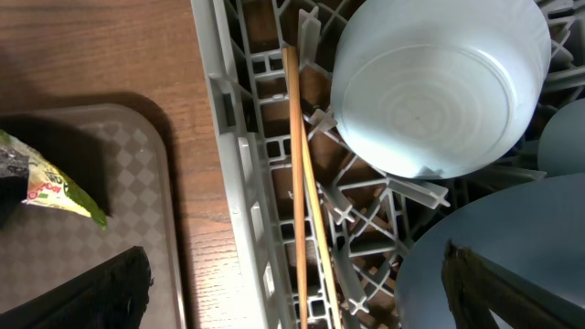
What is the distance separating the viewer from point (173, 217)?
254 millimetres

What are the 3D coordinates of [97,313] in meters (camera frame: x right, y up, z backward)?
(-0.048, -0.038, -0.074)

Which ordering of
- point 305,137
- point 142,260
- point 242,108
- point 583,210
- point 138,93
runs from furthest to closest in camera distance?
point 138,93, point 305,137, point 242,108, point 583,210, point 142,260

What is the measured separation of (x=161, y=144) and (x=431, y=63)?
0.21 meters

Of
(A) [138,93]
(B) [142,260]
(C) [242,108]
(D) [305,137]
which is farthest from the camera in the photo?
(A) [138,93]

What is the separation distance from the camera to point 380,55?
143 millimetres

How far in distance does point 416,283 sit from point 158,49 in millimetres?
262

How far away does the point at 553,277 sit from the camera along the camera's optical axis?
0.12 metres

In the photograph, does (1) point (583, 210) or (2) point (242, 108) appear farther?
(2) point (242, 108)

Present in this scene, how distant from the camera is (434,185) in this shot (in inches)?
6.71

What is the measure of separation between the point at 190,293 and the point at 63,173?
14.6 centimetres

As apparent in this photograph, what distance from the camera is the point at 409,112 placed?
0.15 metres

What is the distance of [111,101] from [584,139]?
0.34 metres

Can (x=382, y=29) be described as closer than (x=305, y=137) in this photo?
Yes

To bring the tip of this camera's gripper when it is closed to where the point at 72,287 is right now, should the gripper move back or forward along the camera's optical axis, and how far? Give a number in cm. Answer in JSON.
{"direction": "back", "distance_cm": 2.7}

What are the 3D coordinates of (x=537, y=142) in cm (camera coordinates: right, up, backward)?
(17.7, 1.5, -20.9)

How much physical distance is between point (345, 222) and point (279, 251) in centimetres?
5.7

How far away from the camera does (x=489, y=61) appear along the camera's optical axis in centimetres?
12.8

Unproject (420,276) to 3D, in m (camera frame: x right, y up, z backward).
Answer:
(0.077, -0.067, -0.174)

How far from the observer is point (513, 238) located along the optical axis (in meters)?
0.14

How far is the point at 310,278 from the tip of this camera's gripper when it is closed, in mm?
167

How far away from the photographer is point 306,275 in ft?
0.78

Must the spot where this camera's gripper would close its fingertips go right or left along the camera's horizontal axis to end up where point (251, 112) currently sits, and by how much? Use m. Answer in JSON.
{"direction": "left", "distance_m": 0.030}

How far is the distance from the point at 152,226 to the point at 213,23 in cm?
18.2

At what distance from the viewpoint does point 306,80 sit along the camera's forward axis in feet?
0.81

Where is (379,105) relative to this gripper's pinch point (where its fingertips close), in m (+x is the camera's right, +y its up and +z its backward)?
(0.048, 0.066, -0.063)

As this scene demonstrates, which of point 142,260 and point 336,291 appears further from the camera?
point 336,291
